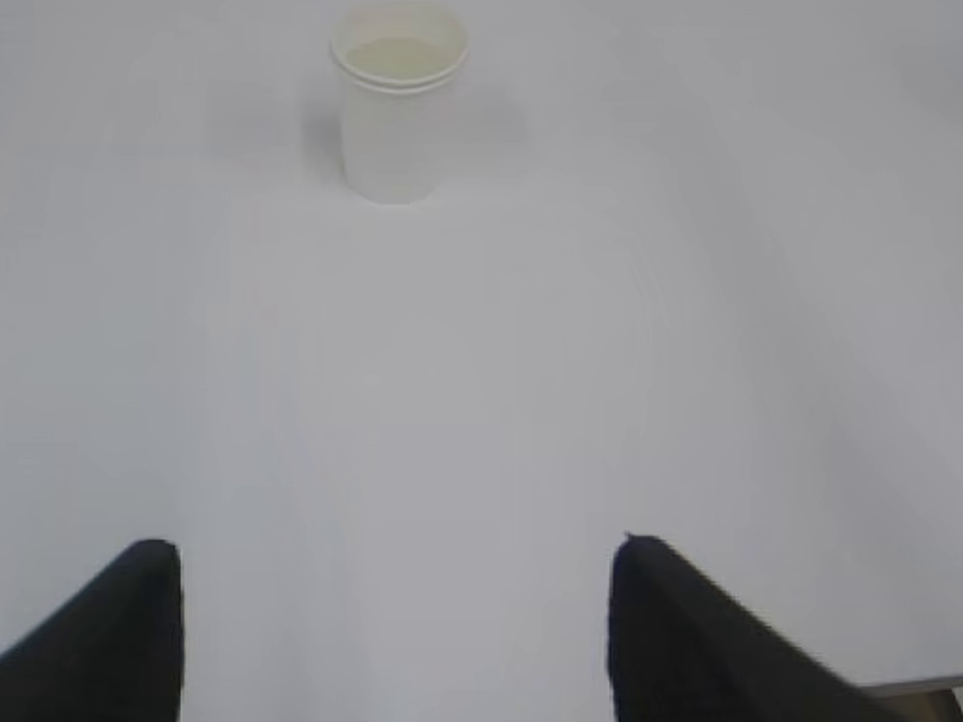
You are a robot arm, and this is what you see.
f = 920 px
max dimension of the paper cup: 0.104 metres
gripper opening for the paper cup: 0.054 metres
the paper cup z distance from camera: 0.498 metres
